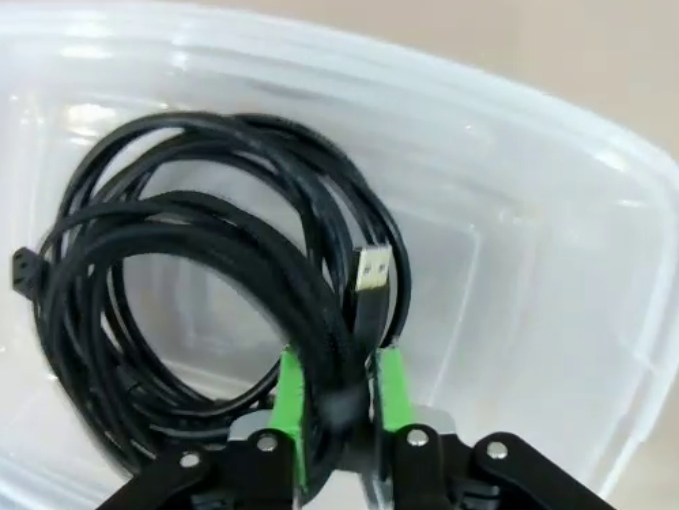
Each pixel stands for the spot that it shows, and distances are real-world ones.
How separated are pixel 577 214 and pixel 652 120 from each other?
0.068 metres

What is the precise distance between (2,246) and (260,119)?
0.567 feet

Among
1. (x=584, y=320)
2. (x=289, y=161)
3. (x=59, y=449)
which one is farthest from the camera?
(x=584, y=320)

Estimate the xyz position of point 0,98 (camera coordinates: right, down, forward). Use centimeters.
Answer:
(-18.7, -8.6, 21.8)

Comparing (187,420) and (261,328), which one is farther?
(261,328)

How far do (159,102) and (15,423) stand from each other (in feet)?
0.617

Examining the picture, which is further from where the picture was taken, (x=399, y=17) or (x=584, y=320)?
(x=584, y=320)

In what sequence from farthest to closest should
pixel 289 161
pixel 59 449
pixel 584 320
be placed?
pixel 584 320
pixel 59 449
pixel 289 161

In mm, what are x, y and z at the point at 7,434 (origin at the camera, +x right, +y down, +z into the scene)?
(-175, 94, 206)

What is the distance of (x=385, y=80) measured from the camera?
22.5cm

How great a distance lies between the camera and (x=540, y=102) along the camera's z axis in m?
0.222

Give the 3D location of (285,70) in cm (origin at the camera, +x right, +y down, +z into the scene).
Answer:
(-2.6, -8.9, 22.7)

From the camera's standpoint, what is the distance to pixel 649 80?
0.703ft

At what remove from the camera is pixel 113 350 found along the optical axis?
220 millimetres

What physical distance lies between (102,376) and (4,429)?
0.276ft

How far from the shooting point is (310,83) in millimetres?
228

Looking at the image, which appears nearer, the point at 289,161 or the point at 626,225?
the point at 289,161

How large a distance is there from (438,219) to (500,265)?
39 millimetres

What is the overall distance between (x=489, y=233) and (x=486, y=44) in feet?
0.305

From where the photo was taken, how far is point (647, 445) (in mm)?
262

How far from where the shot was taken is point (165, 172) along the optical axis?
8.88 inches

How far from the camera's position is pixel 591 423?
0.259 meters

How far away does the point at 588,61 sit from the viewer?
0.215 m
